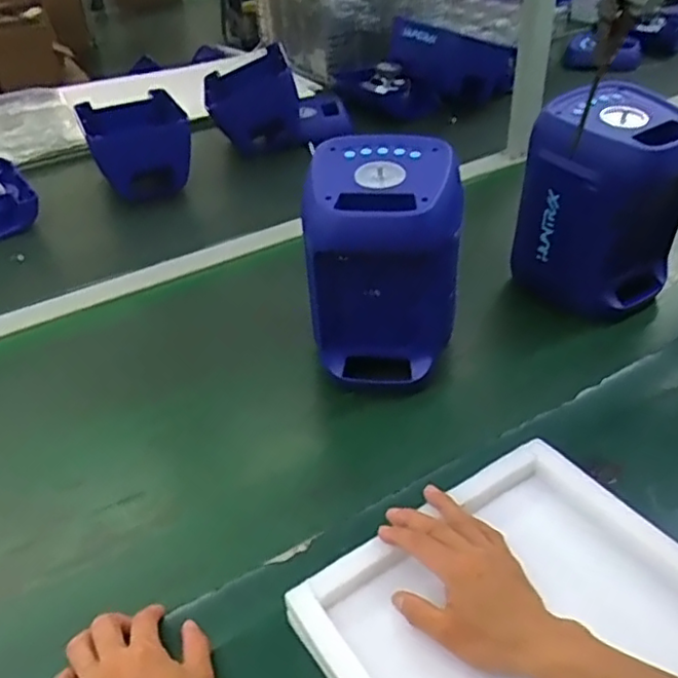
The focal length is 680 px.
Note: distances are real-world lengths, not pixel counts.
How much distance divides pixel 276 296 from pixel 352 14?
4.098 feet

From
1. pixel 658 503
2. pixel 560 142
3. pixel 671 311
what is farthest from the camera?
pixel 671 311

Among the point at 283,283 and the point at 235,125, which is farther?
the point at 235,125

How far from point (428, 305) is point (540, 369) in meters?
0.23

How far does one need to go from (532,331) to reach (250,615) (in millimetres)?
521

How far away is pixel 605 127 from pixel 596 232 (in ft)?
0.65

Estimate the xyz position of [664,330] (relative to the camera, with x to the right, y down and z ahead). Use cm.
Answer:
(42.2, -1.1, 87.9)

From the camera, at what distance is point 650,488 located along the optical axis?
0.68 meters

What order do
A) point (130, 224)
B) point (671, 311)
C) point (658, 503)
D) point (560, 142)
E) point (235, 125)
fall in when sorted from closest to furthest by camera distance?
point (658, 503)
point (560, 142)
point (671, 311)
point (130, 224)
point (235, 125)

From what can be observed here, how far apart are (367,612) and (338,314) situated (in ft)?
1.08

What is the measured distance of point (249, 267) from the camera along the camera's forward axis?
856 millimetres

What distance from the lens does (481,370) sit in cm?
92.9

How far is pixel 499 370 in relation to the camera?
92.5 centimetres

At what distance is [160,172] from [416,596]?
94.8cm

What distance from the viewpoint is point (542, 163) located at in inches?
32.77

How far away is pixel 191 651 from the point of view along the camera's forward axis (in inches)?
20.95

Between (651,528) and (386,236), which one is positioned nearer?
(651,528)

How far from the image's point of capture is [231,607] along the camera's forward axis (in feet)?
1.91

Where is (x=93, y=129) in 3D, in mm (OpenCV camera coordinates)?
(-434, -370, 1199)

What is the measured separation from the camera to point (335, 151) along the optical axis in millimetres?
757

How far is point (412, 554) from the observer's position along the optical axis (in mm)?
549

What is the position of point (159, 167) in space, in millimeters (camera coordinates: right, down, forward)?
(-328, -313, 1239)
